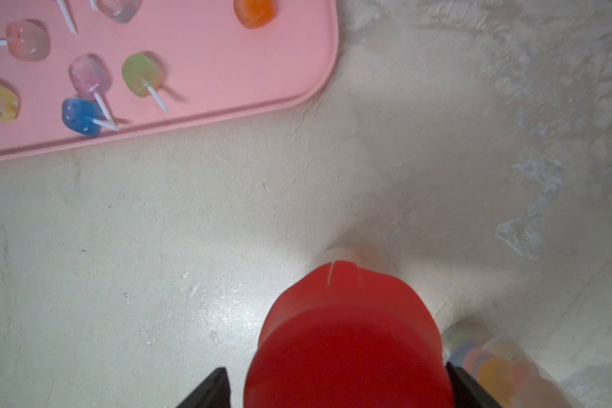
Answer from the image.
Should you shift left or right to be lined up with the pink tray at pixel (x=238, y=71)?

left

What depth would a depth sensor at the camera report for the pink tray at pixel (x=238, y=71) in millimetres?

168 millimetres

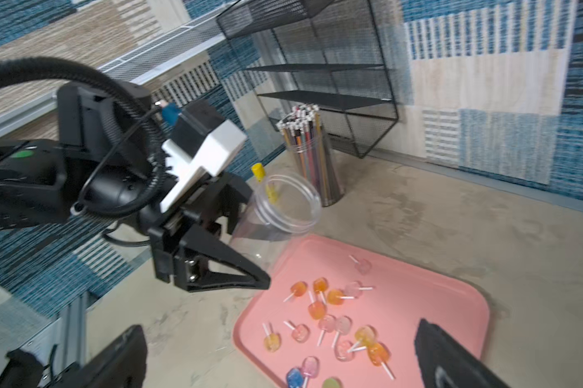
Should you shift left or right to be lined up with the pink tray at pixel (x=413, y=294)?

right

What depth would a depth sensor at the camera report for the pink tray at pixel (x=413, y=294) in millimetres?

381 millimetres

